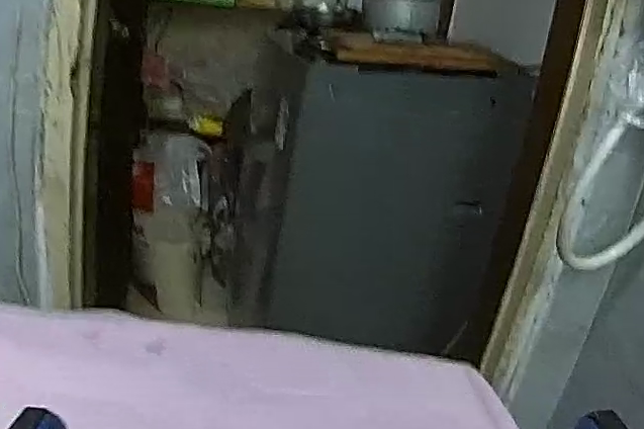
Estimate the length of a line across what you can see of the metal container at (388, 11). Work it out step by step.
Real span ≈ 18.0 cm
Edges: (362, 9), (439, 17)
Span in the image = √((439 - 362)² + (17 - 9)²) = 77 px
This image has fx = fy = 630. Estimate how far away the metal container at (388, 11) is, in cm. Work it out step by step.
Distance from the camera = focal length × real span / span in the image = 630 × 18.0 / 77 = 147.3 cm
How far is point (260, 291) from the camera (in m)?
1.364
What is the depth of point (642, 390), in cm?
80.8
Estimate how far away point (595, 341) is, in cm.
93.3
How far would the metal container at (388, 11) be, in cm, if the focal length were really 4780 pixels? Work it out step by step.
Distance from the camera = focal length × real span / span in the image = 4780 × 18.0 / 77 = 1117.4 cm
